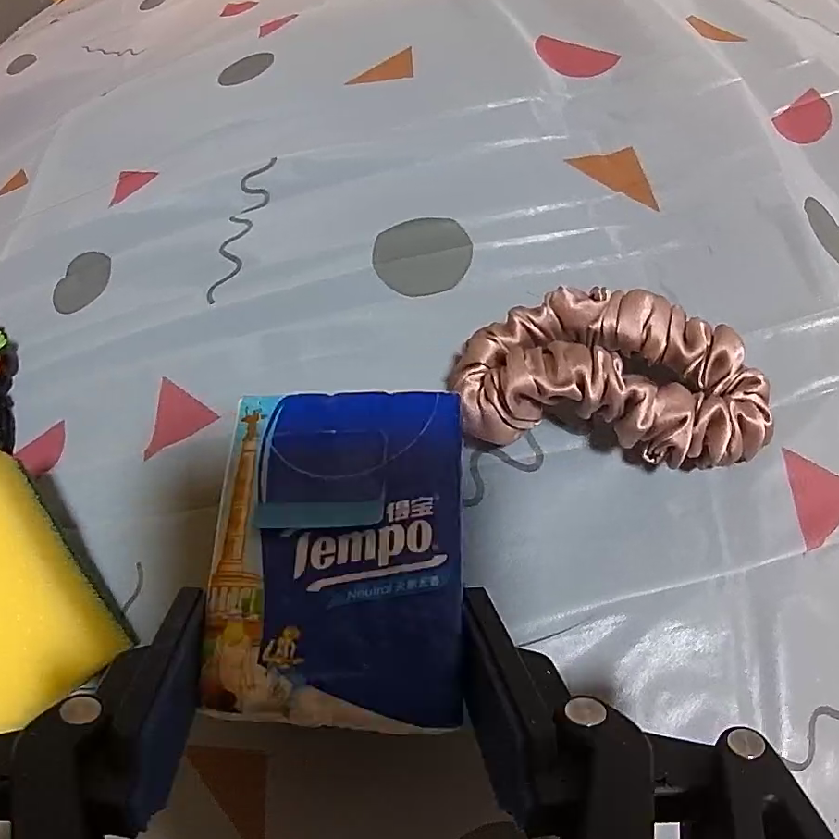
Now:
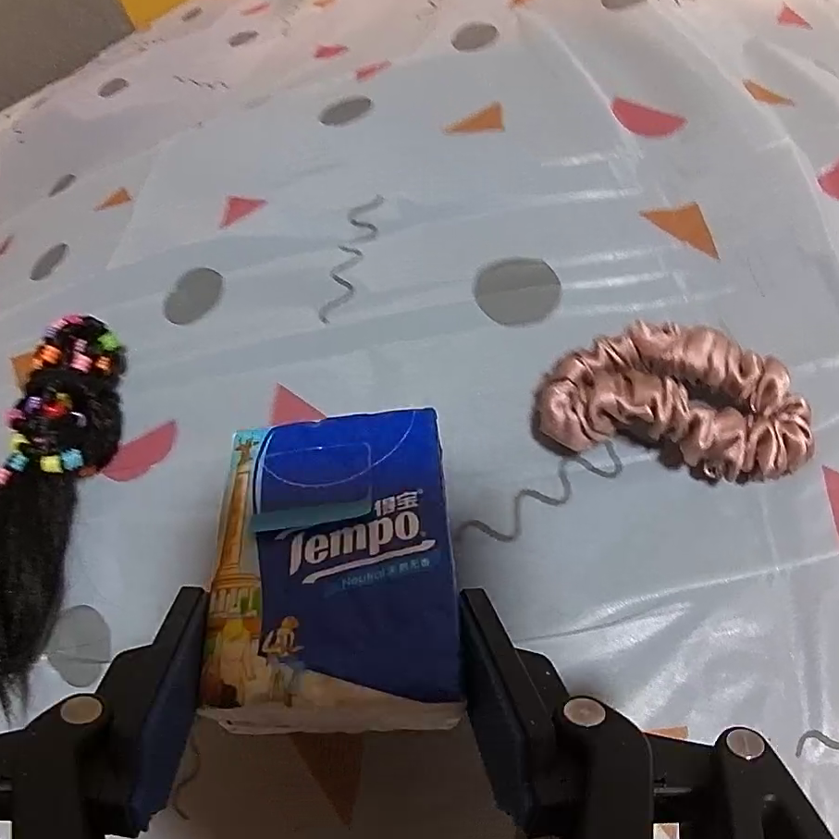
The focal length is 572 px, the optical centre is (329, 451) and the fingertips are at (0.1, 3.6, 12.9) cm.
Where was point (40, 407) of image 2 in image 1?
out of view
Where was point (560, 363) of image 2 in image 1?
[471, 343]
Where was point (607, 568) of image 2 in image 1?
[527, 578]
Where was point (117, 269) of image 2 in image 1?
[8, 259]
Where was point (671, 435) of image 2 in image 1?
[603, 414]
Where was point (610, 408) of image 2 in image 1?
[529, 391]
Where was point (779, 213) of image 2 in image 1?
[729, 159]
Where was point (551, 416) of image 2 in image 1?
[465, 410]
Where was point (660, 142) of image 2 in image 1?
[590, 83]
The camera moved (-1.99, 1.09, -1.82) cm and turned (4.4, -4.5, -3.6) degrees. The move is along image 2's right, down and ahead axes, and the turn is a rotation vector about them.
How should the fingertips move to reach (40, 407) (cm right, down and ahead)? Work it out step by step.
Match in image 1: out of view, so can't triangulate
Depth ≈ 19.5 cm
Right of the camera ≈ -10.9 cm
Down from the camera ≈ -1.6 cm
Offset = (right, down, depth) - fingertips = (-10.9, -1.6, 19.5) - (0.1, 3.6, 12.9) = (-11.0, -5.2, 6.6) cm
If I closed now, would that point be between the fingertips? no
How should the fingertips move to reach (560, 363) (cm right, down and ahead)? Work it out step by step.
Match in image 1: (471, 343)
Lens distortion: too large to triangulate
Depth ≈ 15.4 cm
Right of the camera ≈ 6.7 cm
Down from the camera ≈ -2.5 cm
Offset = (right, down, depth) - fingertips = (6.7, -2.5, 15.4) - (0.1, 3.6, 12.9) = (6.6, -6.1, 2.5) cm
If I closed now, would that point be between the fingertips? no
